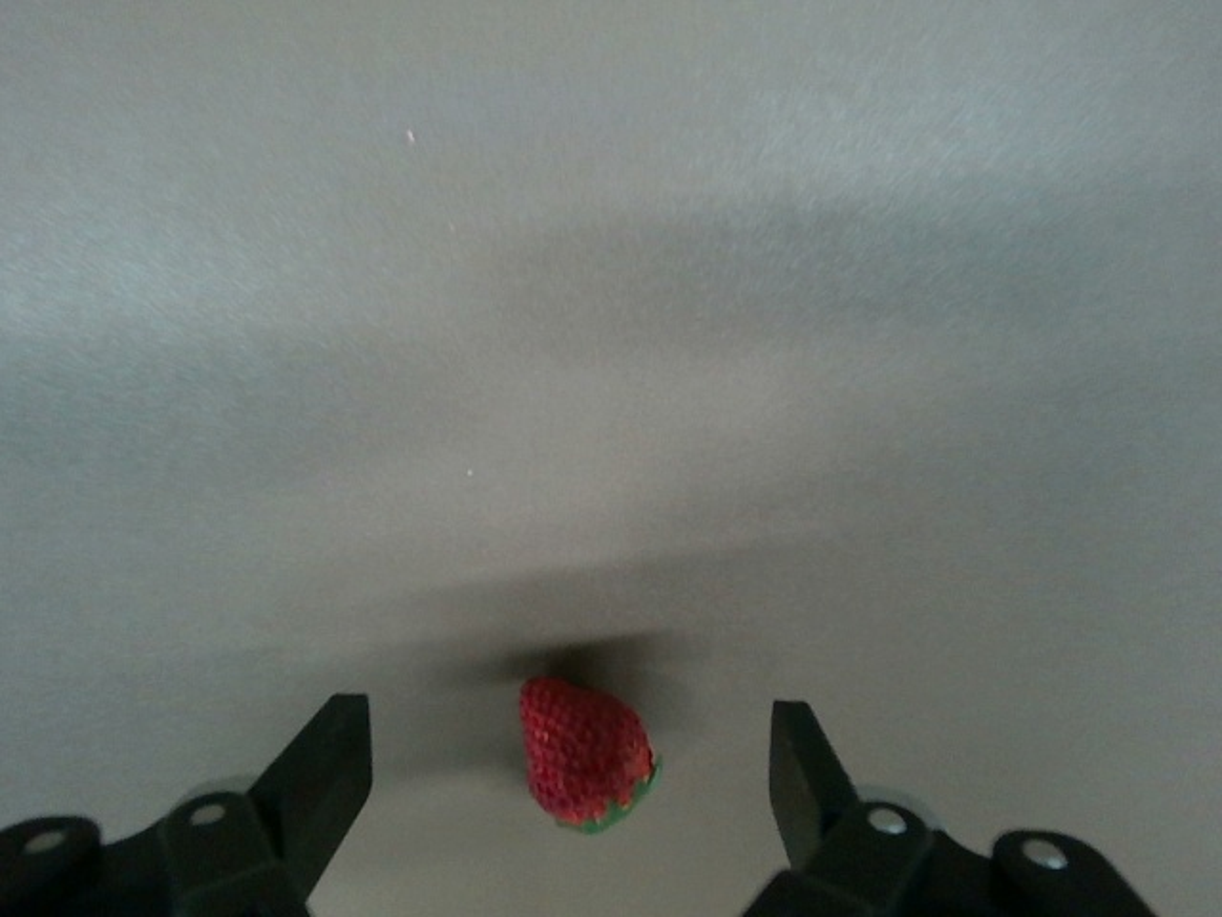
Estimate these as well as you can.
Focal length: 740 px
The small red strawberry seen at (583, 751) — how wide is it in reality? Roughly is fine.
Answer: Roughly 3 cm
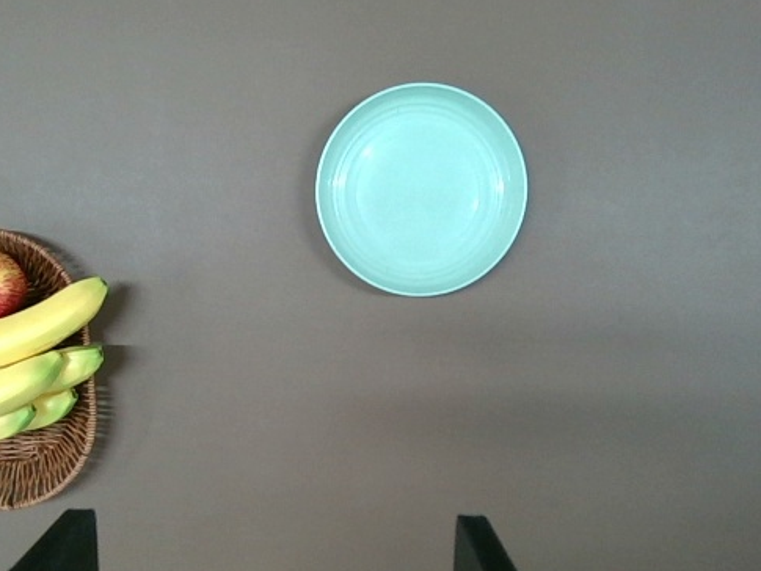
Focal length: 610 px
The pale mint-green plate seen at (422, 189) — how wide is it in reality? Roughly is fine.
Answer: Roughly 20 cm
